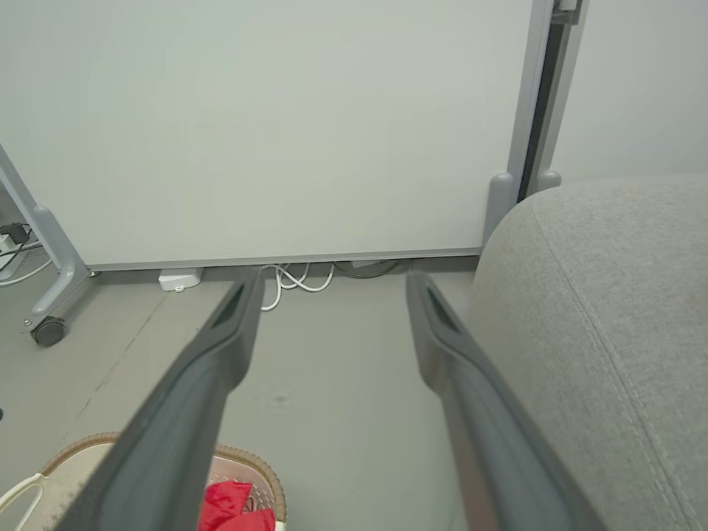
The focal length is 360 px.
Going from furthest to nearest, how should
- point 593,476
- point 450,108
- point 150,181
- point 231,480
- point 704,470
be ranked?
point 150,181, point 450,108, point 231,480, point 593,476, point 704,470

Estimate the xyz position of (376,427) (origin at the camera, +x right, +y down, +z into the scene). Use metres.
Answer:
(0.033, 0.246, 0.548)

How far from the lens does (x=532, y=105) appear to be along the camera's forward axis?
0.58 meters

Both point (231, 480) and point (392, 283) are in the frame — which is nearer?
point (231, 480)

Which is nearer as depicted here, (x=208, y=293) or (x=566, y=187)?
(x=566, y=187)

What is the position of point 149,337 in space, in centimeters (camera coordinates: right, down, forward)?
(-42.9, 15.1, 73.2)

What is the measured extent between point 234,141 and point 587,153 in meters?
0.61

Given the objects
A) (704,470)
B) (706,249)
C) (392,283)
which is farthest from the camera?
(392,283)

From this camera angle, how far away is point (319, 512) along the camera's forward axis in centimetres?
46.2

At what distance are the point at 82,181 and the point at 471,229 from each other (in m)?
0.79

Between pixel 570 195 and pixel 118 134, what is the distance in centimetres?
72.1

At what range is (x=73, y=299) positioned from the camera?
856 mm

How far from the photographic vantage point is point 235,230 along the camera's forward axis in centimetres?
75.2

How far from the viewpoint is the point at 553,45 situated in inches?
20.84

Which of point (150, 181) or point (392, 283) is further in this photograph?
point (392, 283)

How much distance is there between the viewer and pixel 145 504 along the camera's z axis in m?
0.05

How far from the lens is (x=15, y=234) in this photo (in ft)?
3.50

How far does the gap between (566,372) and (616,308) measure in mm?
55

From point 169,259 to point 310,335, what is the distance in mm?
388

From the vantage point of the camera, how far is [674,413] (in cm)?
18.5

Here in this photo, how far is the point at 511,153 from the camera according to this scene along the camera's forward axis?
0.63 meters

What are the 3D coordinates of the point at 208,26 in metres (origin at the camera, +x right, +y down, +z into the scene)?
(-0.219, -0.361, 0.521)

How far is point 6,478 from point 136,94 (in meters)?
0.66
